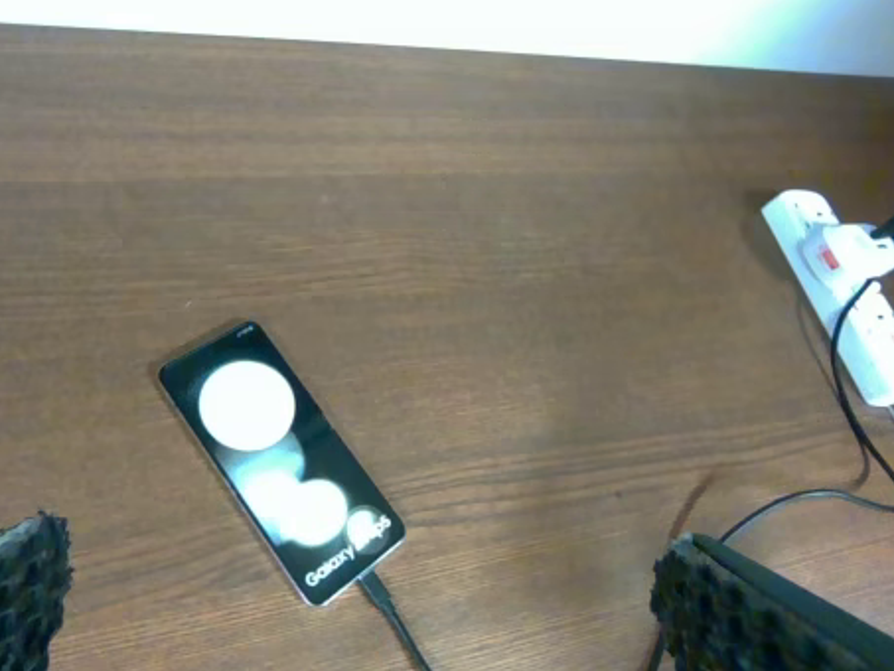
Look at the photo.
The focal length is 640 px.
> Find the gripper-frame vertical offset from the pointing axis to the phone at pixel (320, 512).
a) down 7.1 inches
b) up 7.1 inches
a
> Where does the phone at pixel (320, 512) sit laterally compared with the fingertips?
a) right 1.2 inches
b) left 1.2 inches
b
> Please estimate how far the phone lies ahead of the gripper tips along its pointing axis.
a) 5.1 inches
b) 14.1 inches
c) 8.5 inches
c
